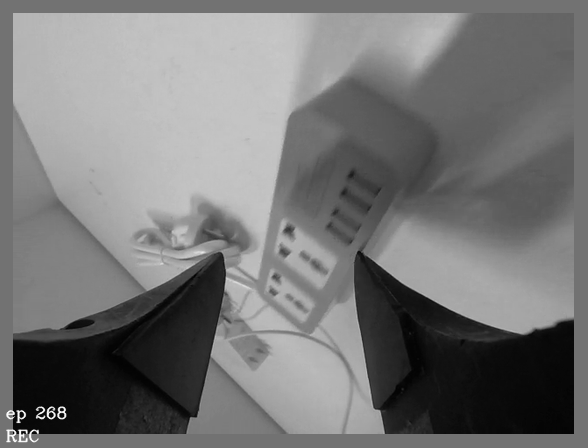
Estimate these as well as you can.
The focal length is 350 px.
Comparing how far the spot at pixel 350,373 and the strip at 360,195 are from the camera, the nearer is the strip at 360,195.
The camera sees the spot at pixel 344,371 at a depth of 30.1 centimetres.
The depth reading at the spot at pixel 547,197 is 11.7 centimetres.
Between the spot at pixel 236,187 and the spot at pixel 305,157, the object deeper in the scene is the spot at pixel 236,187.
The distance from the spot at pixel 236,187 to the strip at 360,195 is 13.0 centimetres.
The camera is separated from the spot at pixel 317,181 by 13.3 centimetres.
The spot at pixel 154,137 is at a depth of 26.8 centimetres.
